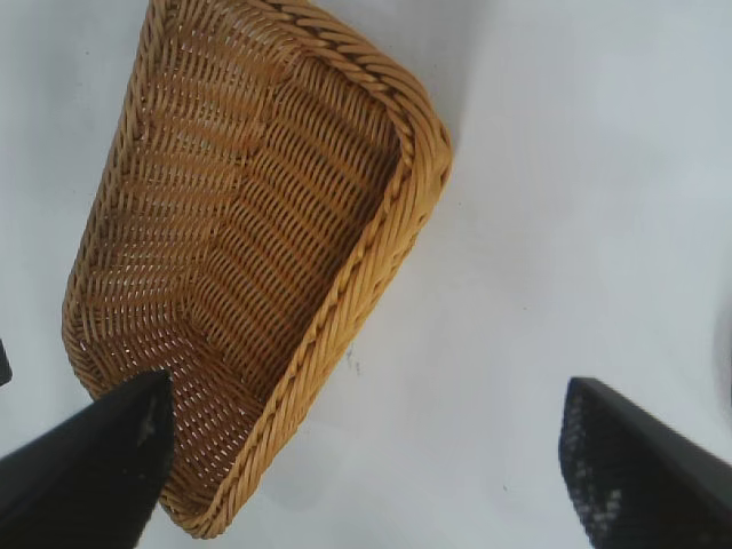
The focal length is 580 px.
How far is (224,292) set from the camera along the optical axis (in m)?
0.386

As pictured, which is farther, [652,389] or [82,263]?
[82,263]

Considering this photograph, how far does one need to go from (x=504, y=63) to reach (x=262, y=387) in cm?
24.4

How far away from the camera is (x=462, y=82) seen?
28.7 cm

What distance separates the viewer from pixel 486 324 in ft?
0.956

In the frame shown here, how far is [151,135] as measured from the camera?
0.320m

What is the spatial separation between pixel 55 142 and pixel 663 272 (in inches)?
18.55

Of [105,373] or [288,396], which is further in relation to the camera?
[105,373]

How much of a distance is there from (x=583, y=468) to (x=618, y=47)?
20.4cm

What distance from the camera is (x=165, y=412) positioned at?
11.3 cm

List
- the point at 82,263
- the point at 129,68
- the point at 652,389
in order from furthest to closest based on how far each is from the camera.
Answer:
the point at 129,68 > the point at 82,263 > the point at 652,389

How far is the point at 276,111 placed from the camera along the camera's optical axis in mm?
340

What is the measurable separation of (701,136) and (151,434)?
0.233 meters

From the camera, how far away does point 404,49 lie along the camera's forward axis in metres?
0.302

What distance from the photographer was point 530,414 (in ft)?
0.933

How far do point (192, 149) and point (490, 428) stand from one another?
22.8cm

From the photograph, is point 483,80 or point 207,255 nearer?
point 483,80

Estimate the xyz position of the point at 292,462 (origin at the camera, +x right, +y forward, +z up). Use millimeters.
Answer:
(-51, 372, -121)

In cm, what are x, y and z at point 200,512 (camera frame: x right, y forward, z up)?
(-9.0, 30.8, -12.6)

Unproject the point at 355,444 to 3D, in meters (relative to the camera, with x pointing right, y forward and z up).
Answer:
(-0.010, 0.343, -0.101)

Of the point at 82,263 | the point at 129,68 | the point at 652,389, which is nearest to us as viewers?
the point at 652,389

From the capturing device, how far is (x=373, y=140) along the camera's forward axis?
0.309 meters

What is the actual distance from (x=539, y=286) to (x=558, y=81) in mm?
95
